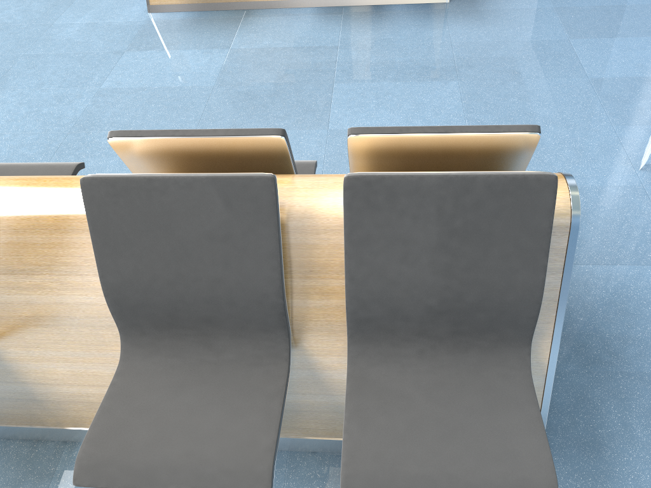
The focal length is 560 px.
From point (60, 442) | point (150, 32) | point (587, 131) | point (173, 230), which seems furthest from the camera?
point (150, 32)

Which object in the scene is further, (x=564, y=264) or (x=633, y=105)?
(x=633, y=105)

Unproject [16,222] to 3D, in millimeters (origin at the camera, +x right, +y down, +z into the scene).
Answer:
(-838, -58, 1528)

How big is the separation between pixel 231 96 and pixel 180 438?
7.85ft

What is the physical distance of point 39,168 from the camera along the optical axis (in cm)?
226

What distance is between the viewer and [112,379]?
5.68ft

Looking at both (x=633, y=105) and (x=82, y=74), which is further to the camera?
(x=82, y=74)

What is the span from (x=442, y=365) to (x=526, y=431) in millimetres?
264

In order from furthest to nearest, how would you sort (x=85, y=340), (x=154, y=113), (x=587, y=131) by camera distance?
(x=154, y=113) → (x=587, y=131) → (x=85, y=340)

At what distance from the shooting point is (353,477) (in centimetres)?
131

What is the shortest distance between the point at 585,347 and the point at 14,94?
11.6 ft

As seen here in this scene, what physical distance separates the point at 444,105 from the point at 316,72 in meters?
0.85

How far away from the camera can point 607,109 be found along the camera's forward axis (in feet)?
9.90

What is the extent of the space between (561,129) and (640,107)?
1.62 ft

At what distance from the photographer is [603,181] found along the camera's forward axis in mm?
2608

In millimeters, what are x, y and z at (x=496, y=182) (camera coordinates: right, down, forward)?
(392, -141, 1296)

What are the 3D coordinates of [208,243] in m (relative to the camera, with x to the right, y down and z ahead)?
(-0.30, 0.00, 1.42)

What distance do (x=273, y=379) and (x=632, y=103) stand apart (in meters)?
2.60

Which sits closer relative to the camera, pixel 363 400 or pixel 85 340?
pixel 363 400

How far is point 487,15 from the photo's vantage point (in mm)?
3921

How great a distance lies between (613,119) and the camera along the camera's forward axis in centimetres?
295

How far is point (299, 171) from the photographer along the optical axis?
84.3 inches

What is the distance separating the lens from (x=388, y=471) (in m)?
1.31
